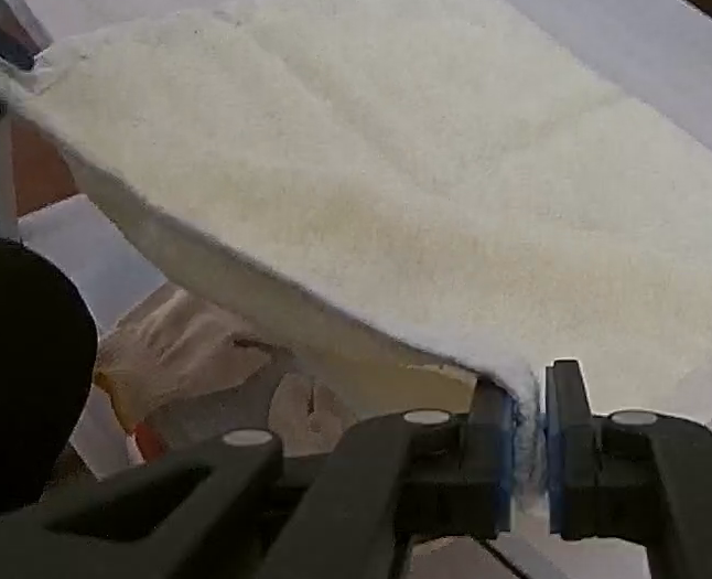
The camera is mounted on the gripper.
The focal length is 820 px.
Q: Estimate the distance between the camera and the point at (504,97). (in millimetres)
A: 348
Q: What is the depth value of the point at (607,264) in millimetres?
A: 260
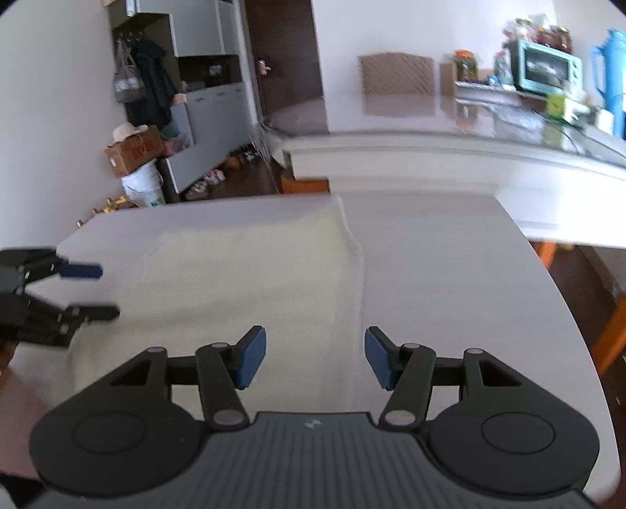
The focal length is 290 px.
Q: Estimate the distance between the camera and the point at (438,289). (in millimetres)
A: 228
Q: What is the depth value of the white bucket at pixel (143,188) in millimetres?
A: 1803
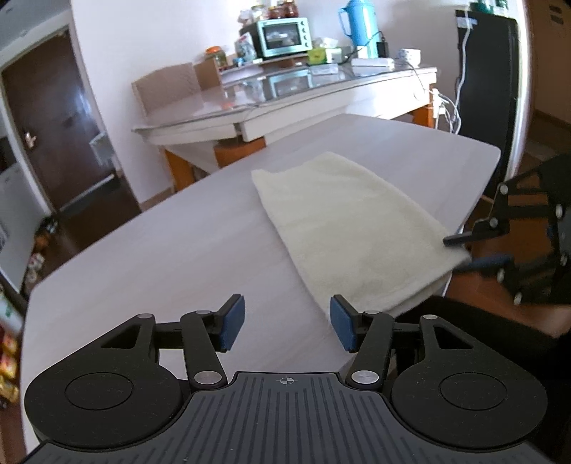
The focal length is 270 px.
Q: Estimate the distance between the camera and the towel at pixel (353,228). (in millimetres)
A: 262
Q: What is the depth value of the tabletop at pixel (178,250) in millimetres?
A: 299
